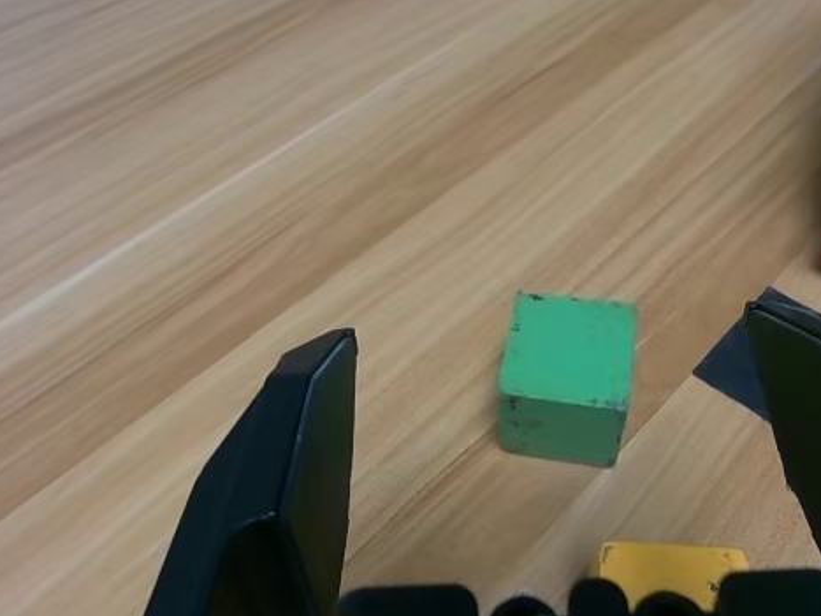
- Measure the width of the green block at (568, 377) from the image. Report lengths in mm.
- around 41 mm
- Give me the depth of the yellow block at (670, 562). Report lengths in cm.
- around 18 cm
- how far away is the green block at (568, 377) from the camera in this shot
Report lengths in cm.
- around 21 cm
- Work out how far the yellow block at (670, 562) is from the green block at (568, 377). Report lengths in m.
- around 0.06 m
